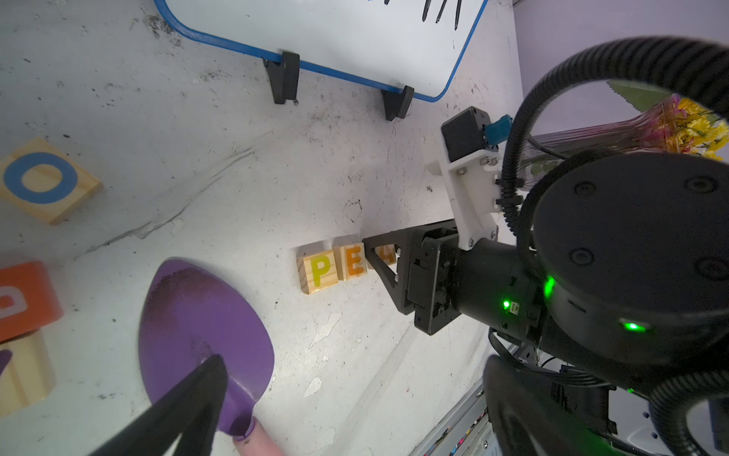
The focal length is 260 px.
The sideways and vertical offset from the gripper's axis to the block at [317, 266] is 0.035 m to the left and 0.040 m down.
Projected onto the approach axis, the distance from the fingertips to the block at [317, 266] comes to 0.117 m.
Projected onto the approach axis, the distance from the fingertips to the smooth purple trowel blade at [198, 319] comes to 0.055 m.
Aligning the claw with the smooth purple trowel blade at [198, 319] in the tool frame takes 0.100 m to the left and 0.033 m down.
